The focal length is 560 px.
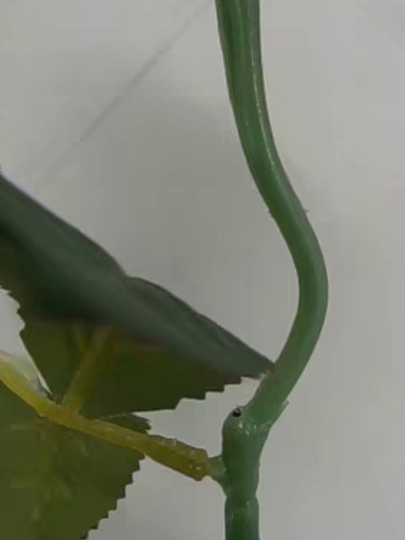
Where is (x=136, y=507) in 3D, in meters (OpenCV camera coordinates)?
(-0.022, 0.080, 0.189)

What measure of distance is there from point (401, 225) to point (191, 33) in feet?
0.313

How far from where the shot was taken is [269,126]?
0.182 metres

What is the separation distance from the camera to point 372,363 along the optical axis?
19.1 centimetres

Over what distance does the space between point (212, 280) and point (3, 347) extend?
72mm

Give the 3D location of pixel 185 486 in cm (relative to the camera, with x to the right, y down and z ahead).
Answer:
(-0.6, 7.3, 18.9)

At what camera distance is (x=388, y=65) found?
189 mm

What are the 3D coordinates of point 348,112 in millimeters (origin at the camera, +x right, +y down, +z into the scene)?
(49, -53, 189)

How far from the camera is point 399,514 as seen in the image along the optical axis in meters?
0.192

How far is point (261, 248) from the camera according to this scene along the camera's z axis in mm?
189

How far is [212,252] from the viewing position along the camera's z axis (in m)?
0.188

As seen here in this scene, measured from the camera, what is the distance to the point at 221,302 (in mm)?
188

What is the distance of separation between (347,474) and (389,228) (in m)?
0.086

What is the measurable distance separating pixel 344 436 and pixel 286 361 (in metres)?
0.033

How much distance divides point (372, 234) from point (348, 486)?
8.8 cm

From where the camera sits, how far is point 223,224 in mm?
188

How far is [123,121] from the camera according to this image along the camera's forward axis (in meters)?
0.186

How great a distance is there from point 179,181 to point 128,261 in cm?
3.1
